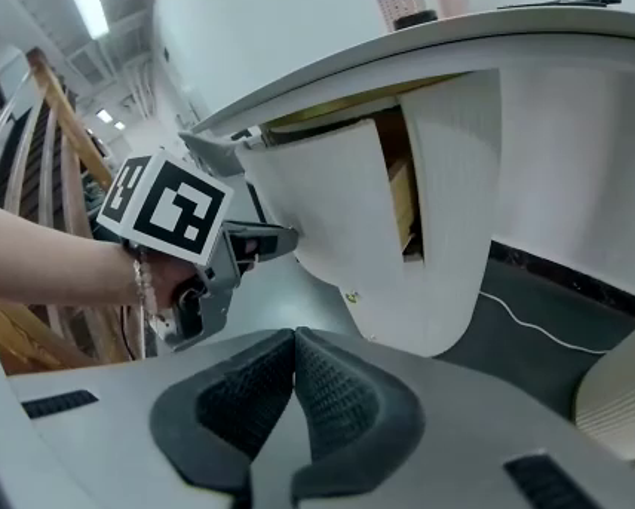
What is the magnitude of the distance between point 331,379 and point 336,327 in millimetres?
803

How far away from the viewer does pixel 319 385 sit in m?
0.089

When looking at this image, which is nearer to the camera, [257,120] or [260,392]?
[260,392]

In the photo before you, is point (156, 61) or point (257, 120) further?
point (156, 61)

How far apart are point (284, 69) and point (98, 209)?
61.41 inches

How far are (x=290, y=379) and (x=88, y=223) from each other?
1780 mm

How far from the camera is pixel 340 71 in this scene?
0.312 ft

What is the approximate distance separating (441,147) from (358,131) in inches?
4.01

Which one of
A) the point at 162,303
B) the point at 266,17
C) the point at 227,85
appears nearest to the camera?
the point at 162,303

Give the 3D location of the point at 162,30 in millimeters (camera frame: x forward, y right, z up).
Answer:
(1361, -1690, 2414)

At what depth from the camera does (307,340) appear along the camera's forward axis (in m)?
0.097

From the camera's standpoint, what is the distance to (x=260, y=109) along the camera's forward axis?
0.135 metres

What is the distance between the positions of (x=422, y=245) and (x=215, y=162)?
0.863 meters

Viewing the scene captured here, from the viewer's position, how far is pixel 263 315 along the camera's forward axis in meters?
1.008

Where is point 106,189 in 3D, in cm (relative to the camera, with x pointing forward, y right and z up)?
(152.3, -198.6, 53.9)

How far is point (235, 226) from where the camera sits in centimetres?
19.8

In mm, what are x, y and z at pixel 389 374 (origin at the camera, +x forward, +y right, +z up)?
(73, 24, -41)

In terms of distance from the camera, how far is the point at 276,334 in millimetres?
101

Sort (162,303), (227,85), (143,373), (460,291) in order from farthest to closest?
(227,85) → (460,291) → (162,303) → (143,373)

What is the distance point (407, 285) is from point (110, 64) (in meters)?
4.376

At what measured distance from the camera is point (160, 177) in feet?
0.400

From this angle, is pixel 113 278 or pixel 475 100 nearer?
pixel 113 278

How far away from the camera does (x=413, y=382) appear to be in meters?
0.069
